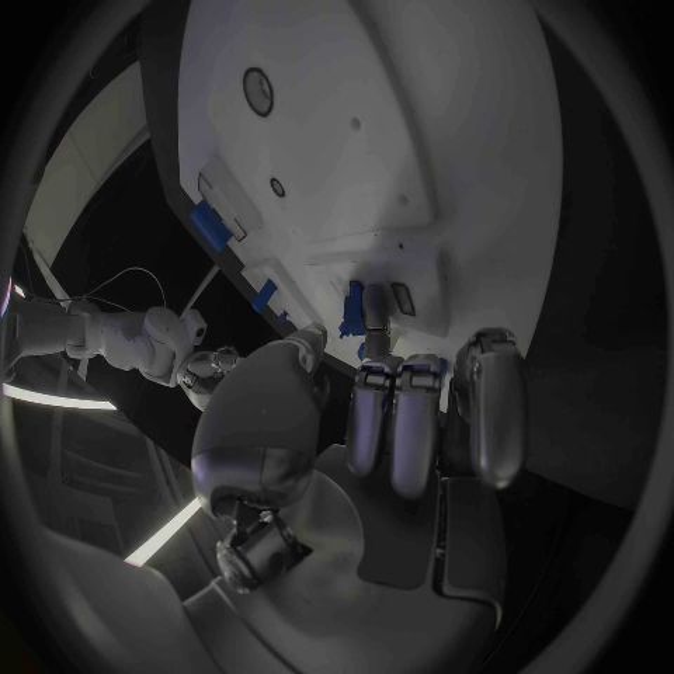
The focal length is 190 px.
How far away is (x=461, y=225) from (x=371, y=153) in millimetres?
45

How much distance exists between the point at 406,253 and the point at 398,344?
3.97 inches

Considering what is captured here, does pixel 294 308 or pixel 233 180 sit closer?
pixel 233 180

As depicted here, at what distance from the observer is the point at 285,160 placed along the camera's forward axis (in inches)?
3.43

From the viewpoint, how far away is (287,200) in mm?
112

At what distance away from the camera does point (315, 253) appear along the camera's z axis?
0.158 metres

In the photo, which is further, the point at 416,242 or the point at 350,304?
the point at 350,304

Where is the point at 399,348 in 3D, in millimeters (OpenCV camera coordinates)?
(60, 9, 189)

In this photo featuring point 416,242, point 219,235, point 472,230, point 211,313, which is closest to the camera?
point 472,230

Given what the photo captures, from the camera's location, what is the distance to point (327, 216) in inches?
4.08

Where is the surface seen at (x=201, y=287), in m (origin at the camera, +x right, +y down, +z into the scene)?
(-0.933, -0.274, 1.077)

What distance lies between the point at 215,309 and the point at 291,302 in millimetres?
1171

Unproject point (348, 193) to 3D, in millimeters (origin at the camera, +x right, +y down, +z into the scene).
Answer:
(4, -56, 82)

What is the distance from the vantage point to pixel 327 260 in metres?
0.143

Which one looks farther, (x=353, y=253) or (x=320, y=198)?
(x=353, y=253)

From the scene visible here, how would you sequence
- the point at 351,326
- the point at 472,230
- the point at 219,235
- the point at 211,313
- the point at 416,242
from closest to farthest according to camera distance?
the point at 472,230, the point at 416,242, the point at 351,326, the point at 219,235, the point at 211,313

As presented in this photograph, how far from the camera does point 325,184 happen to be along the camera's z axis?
8.7 cm

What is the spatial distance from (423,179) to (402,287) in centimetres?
5.6

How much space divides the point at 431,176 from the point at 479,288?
52mm

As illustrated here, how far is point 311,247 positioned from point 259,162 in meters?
0.070

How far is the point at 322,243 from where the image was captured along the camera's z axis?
0.464 feet

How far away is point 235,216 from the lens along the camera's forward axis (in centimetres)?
14.9

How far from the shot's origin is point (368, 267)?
0.381ft
